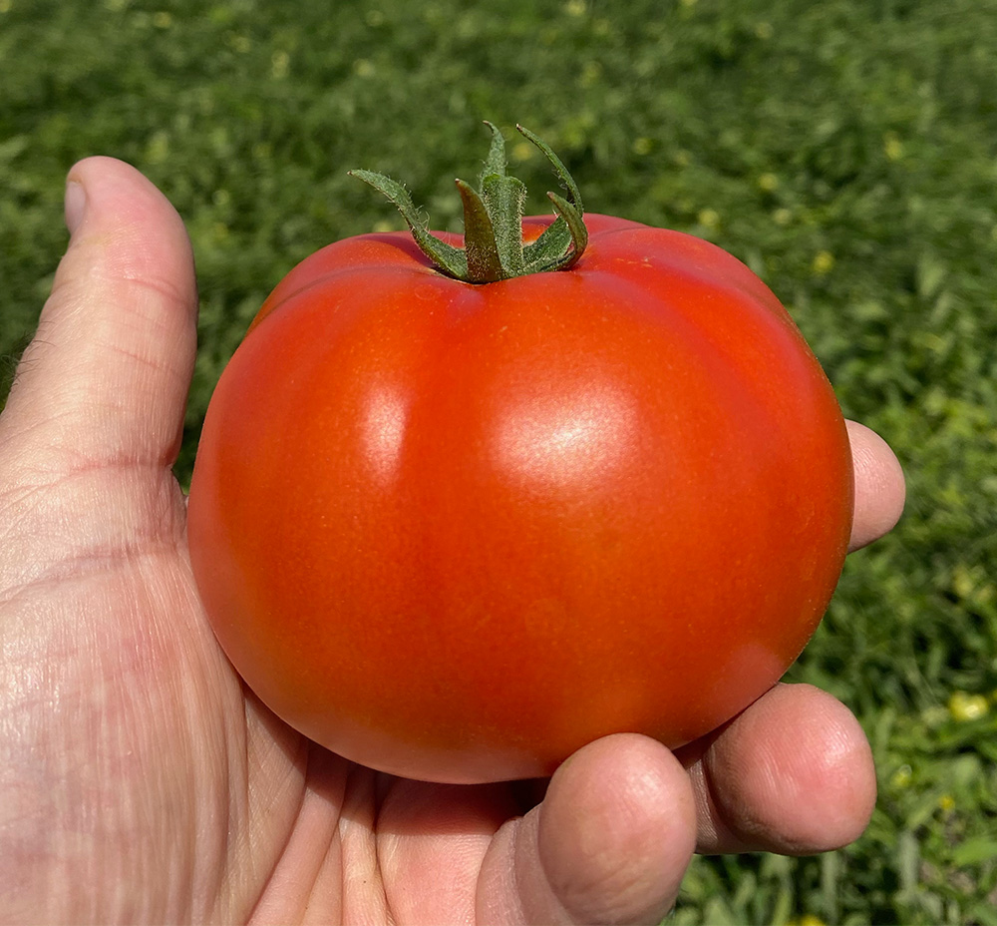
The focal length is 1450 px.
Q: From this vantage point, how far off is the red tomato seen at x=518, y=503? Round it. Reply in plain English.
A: From the viewpoint of this photo, the red tomato seen at x=518, y=503 is 18cm away.
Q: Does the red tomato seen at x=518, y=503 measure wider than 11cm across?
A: no
